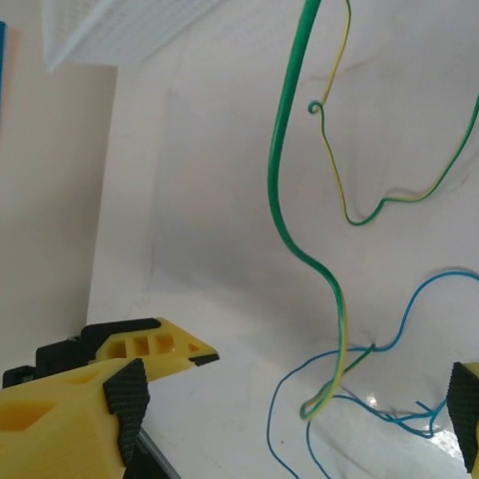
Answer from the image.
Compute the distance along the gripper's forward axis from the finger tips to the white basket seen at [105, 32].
37.2 cm
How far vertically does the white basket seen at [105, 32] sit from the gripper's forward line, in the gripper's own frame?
8.3 cm up
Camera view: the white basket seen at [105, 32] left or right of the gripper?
left
